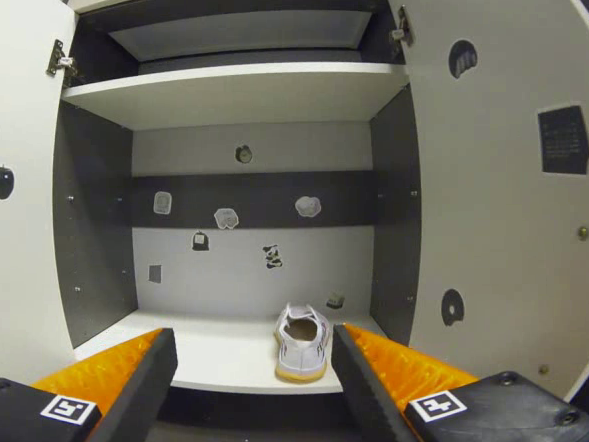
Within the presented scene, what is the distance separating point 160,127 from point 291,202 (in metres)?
0.322

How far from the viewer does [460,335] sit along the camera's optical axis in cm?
26.0

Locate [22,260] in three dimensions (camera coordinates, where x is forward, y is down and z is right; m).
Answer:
(0.277, 0.065, -0.315)

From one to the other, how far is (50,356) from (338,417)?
0.509m

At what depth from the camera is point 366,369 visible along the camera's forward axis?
0.110 m

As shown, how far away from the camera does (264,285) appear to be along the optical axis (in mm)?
642

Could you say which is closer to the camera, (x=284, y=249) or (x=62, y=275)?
(x=62, y=275)

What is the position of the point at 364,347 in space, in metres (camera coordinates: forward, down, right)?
(0.129, 0.063, 0.032)

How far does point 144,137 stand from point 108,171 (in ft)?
0.501

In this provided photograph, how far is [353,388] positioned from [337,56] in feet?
2.176

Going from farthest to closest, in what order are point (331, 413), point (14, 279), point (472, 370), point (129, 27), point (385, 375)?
point (331, 413) > point (129, 27) > point (14, 279) > point (472, 370) > point (385, 375)

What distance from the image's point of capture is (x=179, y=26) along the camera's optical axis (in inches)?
16.75

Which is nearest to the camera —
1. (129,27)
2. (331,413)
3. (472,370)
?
(472,370)

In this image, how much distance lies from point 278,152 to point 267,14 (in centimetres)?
30.8

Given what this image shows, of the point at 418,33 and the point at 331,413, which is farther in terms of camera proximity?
the point at 331,413

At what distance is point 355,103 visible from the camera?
0.495m

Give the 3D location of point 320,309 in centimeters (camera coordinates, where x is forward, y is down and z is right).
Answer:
(64.6, 20.9, 5.7)

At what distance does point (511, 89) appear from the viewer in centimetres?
17.1

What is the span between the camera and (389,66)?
13.85 inches

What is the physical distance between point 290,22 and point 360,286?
0.582 m

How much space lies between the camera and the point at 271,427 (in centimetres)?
48.6

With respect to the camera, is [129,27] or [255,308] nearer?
[129,27]

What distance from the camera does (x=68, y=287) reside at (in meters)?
0.381
